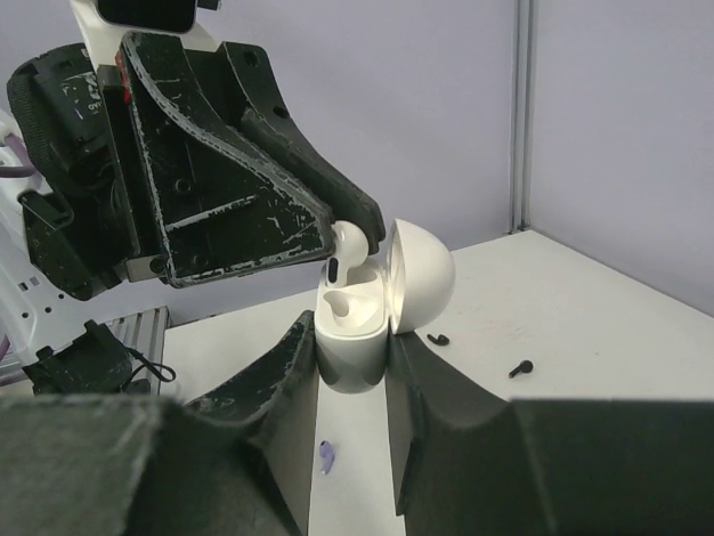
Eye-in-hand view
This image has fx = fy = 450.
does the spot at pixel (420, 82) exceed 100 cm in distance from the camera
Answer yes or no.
No.
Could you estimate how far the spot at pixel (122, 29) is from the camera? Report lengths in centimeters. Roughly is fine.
19 cm.
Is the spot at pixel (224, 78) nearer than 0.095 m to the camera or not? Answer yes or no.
No.
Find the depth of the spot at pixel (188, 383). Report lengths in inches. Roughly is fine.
23 in.
